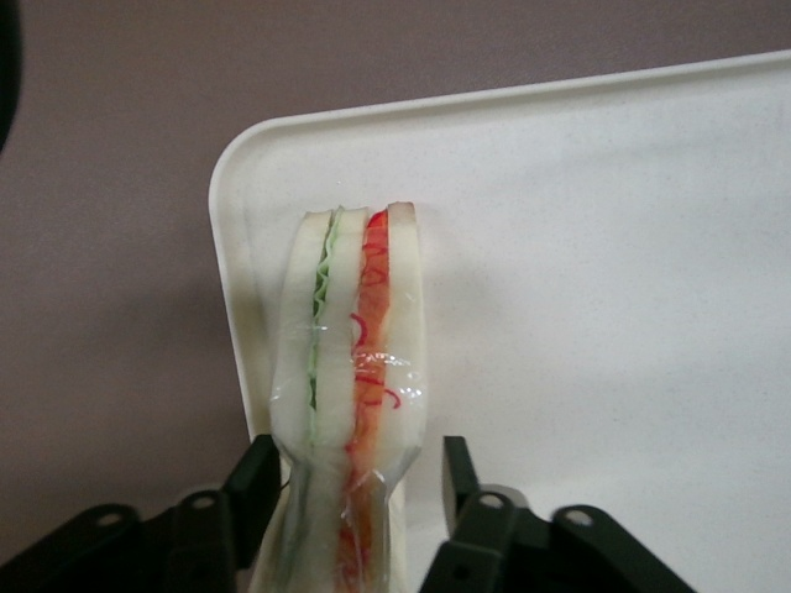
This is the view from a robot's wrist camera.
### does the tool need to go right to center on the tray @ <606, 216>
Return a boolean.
true

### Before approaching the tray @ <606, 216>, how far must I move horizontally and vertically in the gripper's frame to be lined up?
The in-plane displacement from the gripper axis to the tray @ <606, 216> amounts to 99 mm to the right and 81 mm up.

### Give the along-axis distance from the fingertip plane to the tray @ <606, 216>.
The forward offset of the tray @ <606, 216> from the gripper's fingertips along the gripper's pointing direction is 49 mm.

